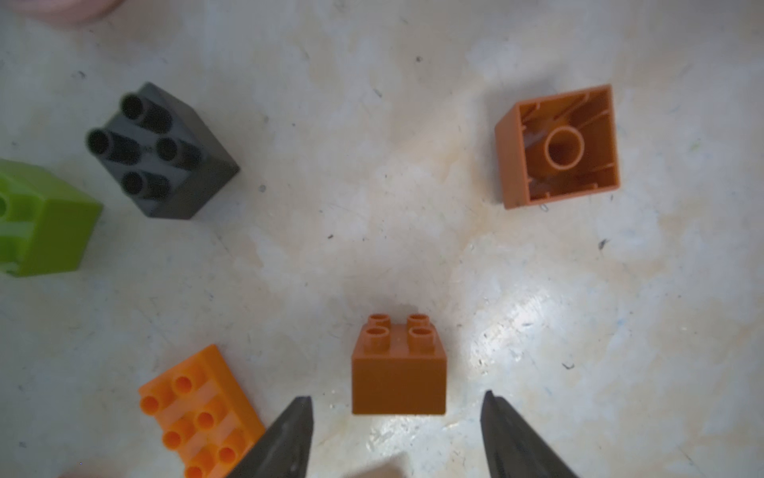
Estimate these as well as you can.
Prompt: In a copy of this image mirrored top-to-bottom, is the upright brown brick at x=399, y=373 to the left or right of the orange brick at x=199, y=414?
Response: right

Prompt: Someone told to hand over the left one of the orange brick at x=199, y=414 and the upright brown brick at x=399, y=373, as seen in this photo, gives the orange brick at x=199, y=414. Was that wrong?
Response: no

